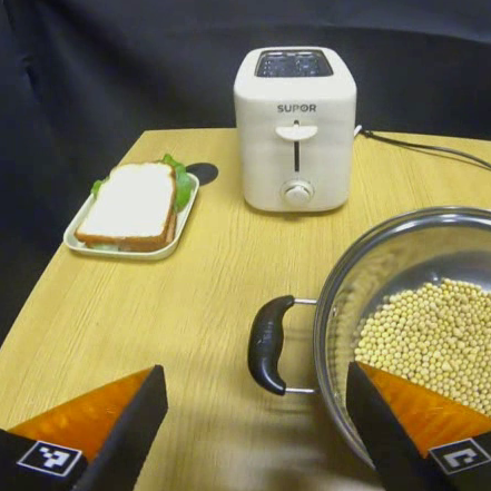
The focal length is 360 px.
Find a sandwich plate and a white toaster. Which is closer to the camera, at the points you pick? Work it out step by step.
Sandwich plate: pixel (79, 247), depth ≈ 34.1 cm
White toaster: pixel (296, 94), depth ≈ 30.1 cm
Depths: 30.1 < 34.1
Answer: white toaster
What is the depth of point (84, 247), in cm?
34.8
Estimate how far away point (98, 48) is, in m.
0.509
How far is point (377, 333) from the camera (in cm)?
27.5
